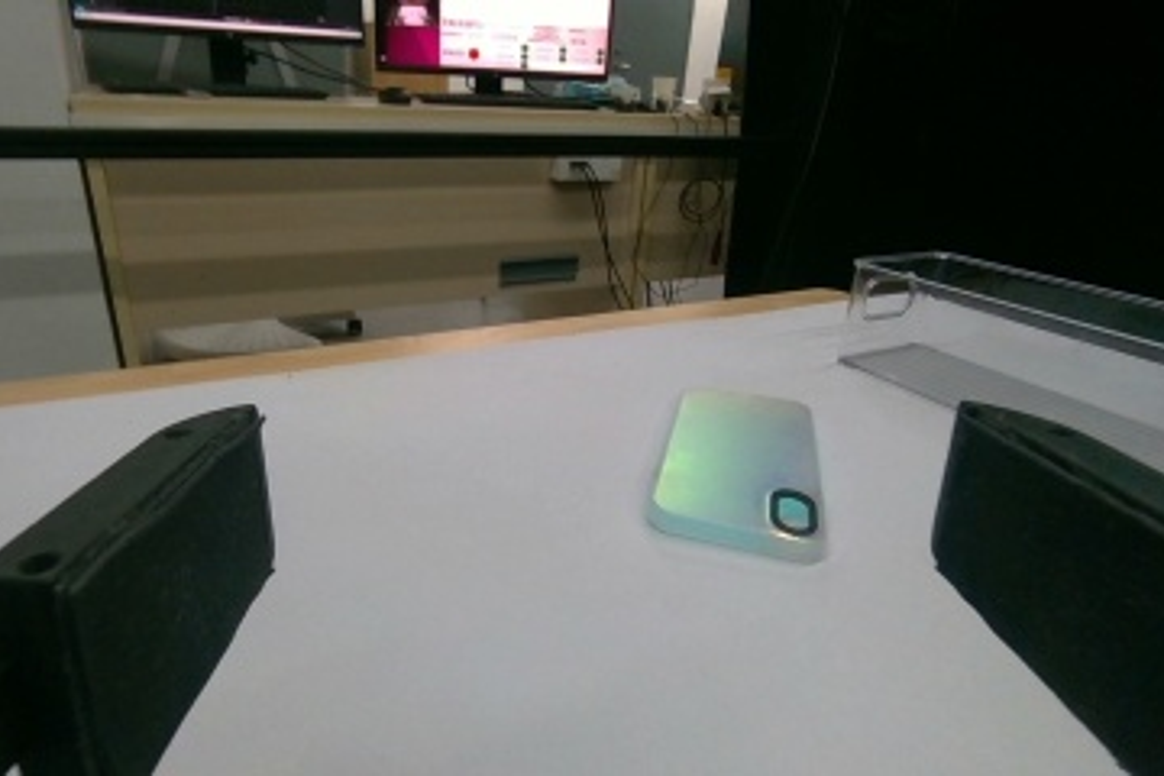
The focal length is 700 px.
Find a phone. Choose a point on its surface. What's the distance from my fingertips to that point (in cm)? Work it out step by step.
Where the fingertips would meet: at (584, 434), depth ≈ 11.4 cm
Phone: at (735, 493), depth ≈ 31.4 cm
Ahead = object depth − fingertip depth = 31.4 − 11.4 = 20.0 cm
Right of the fingertips ≈ 8.5 cm
Down from the fingertips ≈ 3.9 cm
Total distance = √(ahead² + right² + down²) = √(20.0² + 8.5² + 3.9²) = 22.1 cm
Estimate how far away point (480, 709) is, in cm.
20.9
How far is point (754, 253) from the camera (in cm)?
160.1
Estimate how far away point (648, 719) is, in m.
0.208
